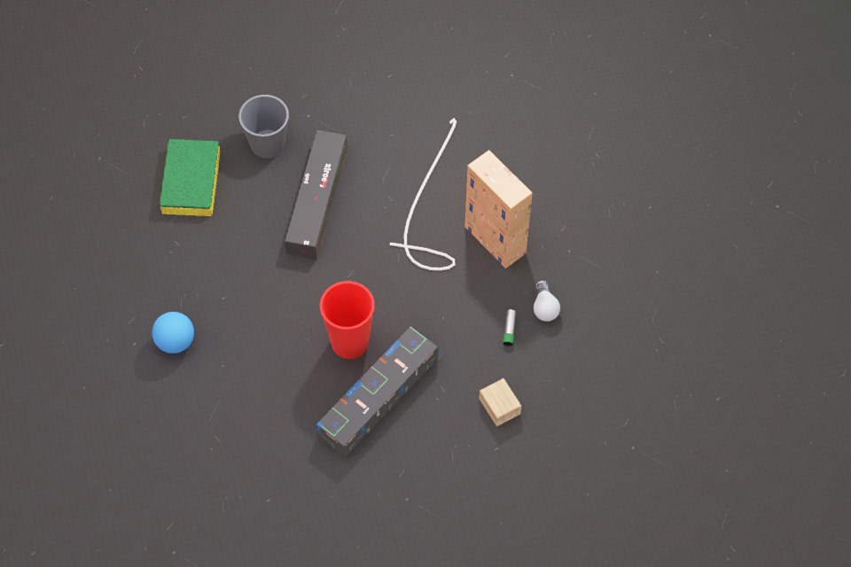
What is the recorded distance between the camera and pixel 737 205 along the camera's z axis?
2.611 m

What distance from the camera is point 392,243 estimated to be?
257.4 cm

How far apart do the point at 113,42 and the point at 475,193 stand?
0.647 m

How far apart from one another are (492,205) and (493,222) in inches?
1.58

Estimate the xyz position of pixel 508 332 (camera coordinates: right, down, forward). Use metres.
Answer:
(0.114, 0.068, 2.496)

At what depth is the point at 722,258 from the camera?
8.429ft

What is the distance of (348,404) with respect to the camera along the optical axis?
241.8cm

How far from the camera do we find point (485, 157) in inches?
96.52

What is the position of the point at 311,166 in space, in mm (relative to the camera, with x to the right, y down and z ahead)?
(-163, -167, 2595)

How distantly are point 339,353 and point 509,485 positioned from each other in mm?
297

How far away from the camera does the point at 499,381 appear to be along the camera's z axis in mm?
2445

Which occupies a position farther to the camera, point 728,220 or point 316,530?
point 728,220

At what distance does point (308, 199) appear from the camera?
8.428 feet

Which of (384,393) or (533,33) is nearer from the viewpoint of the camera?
(384,393)

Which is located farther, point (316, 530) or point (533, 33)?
point (533, 33)

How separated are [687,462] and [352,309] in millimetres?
496

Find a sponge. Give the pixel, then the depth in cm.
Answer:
[190,177], 259.9 cm

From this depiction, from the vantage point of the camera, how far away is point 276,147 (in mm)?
2621
